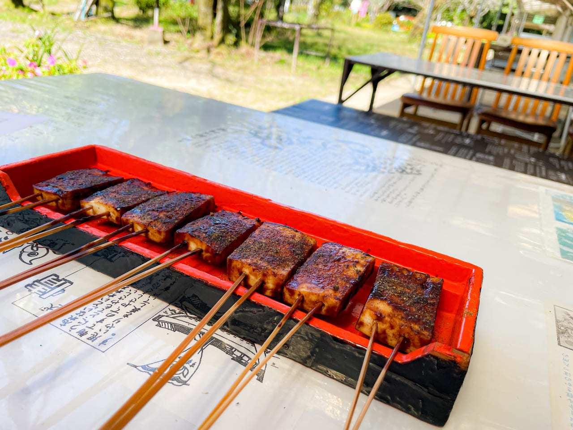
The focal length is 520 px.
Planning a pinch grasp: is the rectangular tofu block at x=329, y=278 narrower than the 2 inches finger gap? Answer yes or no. yes
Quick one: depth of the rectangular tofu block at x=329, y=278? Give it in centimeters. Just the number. 27.9
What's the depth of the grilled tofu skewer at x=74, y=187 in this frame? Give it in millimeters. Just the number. 336
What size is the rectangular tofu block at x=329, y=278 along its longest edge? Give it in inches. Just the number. 2.1
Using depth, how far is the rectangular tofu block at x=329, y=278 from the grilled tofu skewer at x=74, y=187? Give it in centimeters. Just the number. 17.9
